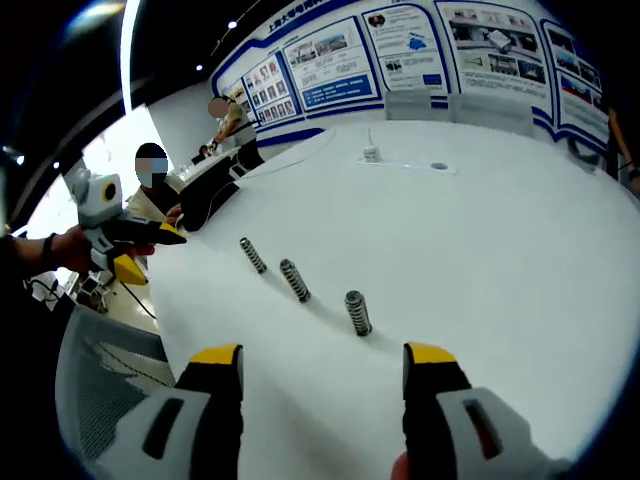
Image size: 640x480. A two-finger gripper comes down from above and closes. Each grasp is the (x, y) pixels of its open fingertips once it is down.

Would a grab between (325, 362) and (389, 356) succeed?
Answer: No

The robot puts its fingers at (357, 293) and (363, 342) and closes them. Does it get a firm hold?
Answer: Yes

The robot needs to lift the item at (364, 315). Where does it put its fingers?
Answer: [[329, 316], [392, 313]]

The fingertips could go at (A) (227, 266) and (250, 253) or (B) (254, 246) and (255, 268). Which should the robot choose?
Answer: B

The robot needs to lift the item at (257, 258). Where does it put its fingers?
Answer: [[241, 263], [266, 250]]

